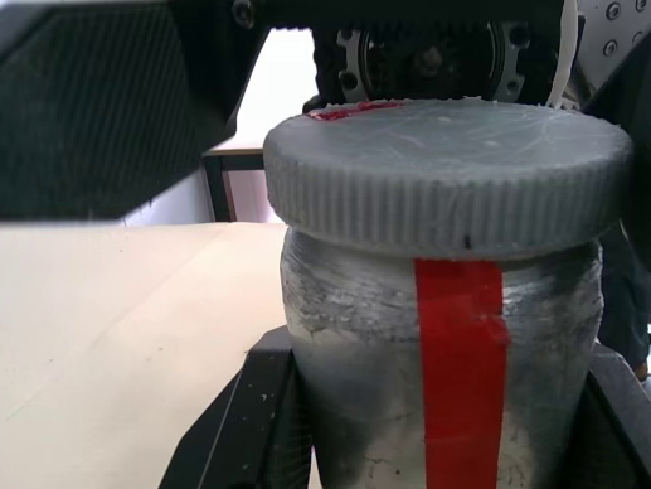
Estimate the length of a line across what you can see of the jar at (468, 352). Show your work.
Physical size ≈ 4.0 cm
Opposite edges: (294, 352), (589, 352)
Size in pixels = 589 - 294 = 295 px
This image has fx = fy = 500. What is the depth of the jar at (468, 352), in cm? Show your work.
Depth = focal length * physical size / size in pixels = 500 * 4.0 / 295 = 6.8 cm
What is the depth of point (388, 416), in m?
0.06
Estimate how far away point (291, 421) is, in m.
0.07
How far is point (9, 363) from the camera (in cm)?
35.6
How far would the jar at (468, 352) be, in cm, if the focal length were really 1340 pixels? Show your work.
Depth = focal length * physical size / size in pixels = 1340 * 4.0 / 295 = 18.2 cm
